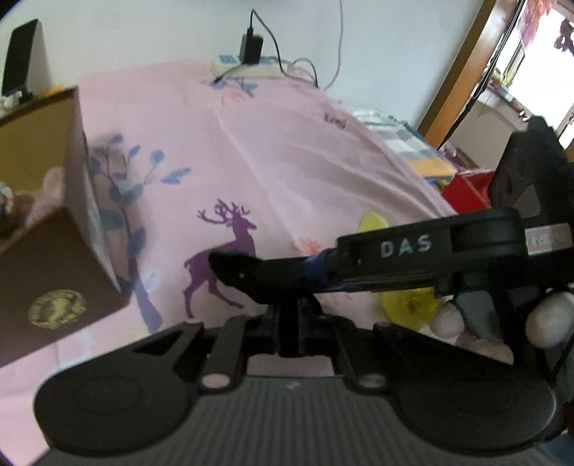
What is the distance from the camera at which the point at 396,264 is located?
0.083 m

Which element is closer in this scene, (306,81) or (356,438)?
(356,438)

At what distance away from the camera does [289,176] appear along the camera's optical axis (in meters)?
0.315

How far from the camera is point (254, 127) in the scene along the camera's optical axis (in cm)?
36.7

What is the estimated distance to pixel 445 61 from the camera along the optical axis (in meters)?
0.939

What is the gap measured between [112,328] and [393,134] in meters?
0.816

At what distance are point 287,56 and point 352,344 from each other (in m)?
0.770

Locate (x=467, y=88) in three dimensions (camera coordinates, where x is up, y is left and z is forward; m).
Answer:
(0.853, -0.970, 1.108)

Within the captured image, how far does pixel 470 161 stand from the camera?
2.136 metres

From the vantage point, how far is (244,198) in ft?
0.899

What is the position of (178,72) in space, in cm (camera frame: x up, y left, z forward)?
(35.8, 25.5, 45.4)

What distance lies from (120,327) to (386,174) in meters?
0.381

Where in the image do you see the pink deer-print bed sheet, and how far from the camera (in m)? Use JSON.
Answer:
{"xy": [287, 151], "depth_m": 0.347}

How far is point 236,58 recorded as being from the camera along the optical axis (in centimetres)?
49.3

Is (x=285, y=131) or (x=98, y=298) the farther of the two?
(x=285, y=131)

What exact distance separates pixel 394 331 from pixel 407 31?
1.096 metres

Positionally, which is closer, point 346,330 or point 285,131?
point 346,330

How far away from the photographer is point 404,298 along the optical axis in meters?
0.217
